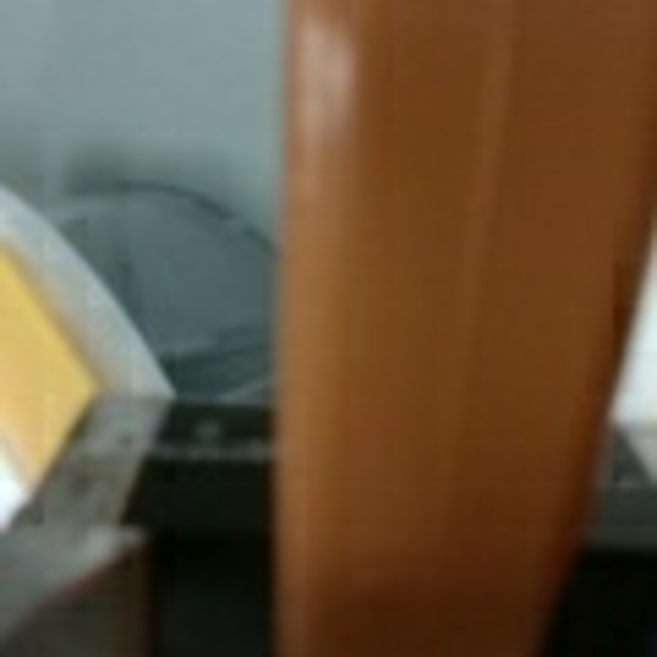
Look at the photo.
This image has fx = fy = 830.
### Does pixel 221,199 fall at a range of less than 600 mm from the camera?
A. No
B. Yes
B. Yes

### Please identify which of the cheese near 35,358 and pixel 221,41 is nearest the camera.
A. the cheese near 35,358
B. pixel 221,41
A. the cheese near 35,358

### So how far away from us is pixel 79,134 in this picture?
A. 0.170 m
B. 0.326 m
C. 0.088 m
B. 0.326 m

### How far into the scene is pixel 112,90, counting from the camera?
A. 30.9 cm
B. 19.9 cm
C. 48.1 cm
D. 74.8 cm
A. 30.9 cm

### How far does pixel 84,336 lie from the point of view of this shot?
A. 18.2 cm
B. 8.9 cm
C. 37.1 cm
A. 18.2 cm

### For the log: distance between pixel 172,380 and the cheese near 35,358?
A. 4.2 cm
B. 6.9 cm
A. 4.2 cm

